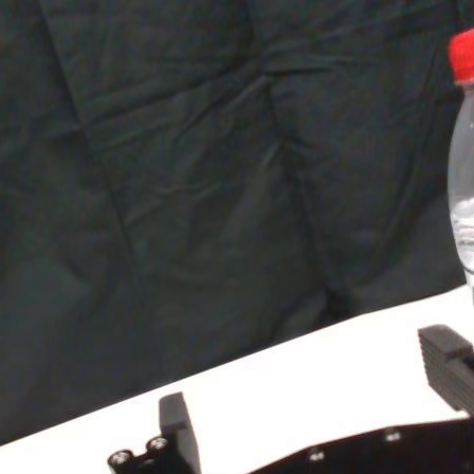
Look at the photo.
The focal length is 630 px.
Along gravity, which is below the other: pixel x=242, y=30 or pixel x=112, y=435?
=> Of pixel x=242, y=30 and pixel x=112, y=435, pixel x=112, y=435 is lower.
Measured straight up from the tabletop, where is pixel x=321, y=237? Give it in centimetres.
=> Pixel x=321, y=237 is 8.9 centimetres above the tabletop.
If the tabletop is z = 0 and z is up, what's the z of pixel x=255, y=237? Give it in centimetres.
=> Measured up from the tabletop, pixel x=255, y=237 is at 11.3 centimetres.
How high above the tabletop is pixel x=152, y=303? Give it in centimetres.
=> Relative to the tabletop, the height of pixel x=152, y=303 is 8.8 centimetres.
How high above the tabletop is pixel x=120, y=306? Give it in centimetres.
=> Relative to the tabletop, the height of pixel x=120, y=306 is 9.7 centimetres.
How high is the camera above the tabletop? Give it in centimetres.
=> The camera is 23.1 centimetres above the tabletop.
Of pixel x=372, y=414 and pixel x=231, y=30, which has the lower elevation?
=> Of pixel x=372, y=414 and pixel x=231, y=30, pixel x=372, y=414 is lower.
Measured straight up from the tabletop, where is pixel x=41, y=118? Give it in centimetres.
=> Relative to the tabletop, the height of pixel x=41, y=118 is 28.0 centimetres.
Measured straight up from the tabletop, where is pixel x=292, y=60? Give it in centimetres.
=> Measured up from the tabletop, pixel x=292, y=60 is at 25.7 centimetres.
